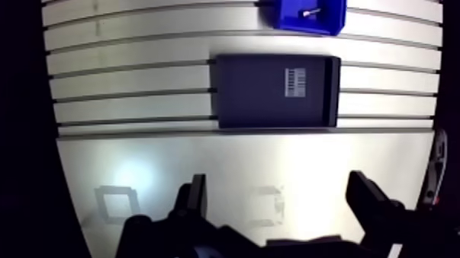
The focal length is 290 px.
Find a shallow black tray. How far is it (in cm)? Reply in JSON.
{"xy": [248, 99], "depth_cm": 50.3}
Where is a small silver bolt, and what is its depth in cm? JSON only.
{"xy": [309, 14], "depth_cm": 44.2}
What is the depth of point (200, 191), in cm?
14.5
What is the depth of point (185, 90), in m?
0.510
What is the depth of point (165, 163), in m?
0.542
